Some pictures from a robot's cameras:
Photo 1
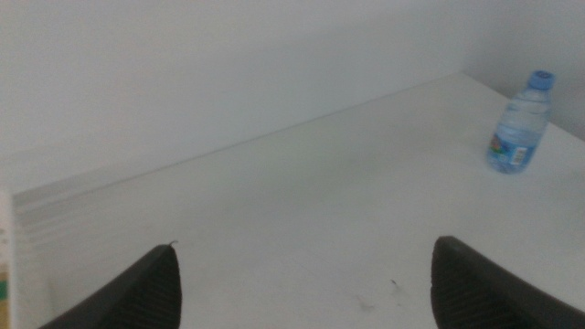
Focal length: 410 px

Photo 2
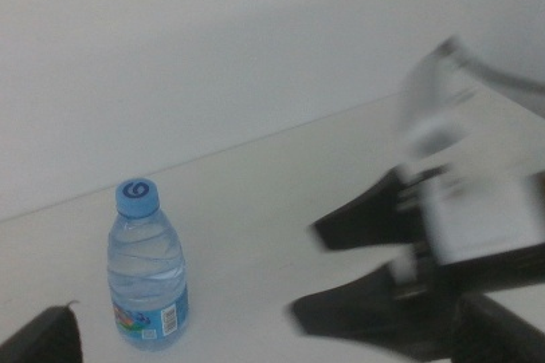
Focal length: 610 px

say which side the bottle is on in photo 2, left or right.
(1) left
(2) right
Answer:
1
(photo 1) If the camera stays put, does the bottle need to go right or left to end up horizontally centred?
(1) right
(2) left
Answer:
2
